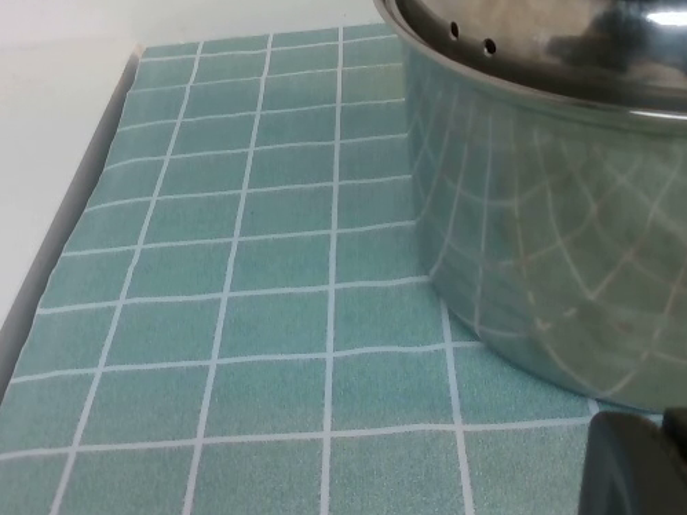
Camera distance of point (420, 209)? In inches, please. ~14.1 inches
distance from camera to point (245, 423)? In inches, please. ~13.3 inches
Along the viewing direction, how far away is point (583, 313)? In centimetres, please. ~29.2 centimetres
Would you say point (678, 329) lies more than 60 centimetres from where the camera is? no
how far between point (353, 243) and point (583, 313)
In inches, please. ~6.0 inches
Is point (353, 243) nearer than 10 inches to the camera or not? no
